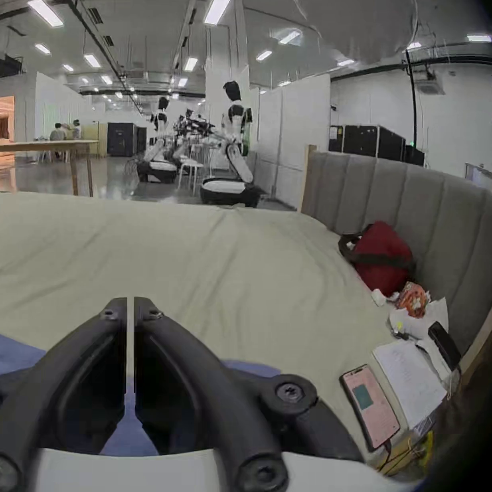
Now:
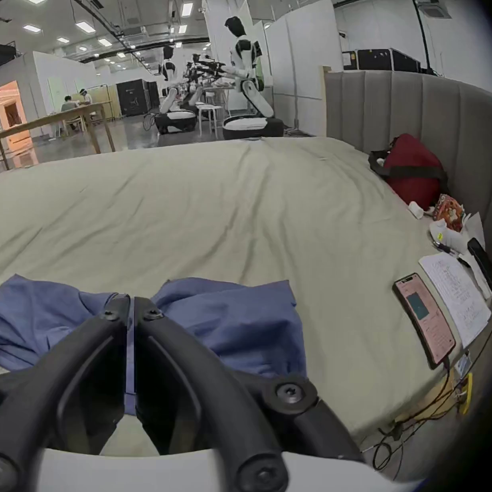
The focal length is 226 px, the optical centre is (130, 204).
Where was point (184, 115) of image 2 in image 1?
[167, 166]
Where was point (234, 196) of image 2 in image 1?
[197, 271]
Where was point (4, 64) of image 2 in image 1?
[7, 77]
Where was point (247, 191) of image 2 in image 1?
[211, 267]
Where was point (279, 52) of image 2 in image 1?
[269, 120]
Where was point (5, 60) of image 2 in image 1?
[9, 72]
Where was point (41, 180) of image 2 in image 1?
[12, 211]
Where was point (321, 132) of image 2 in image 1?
[296, 204]
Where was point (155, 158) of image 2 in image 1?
[128, 213]
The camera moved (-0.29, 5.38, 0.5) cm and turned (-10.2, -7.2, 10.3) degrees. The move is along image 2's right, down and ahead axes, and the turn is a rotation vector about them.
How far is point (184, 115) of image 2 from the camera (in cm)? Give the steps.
In image 1: (167, 166)
Lens distortion: too large to triangulate
Depth ≈ 352.3 cm
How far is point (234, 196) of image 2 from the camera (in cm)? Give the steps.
In image 1: (197, 271)
Lens distortion: too large to triangulate
Depth ≈ 51.1 cm
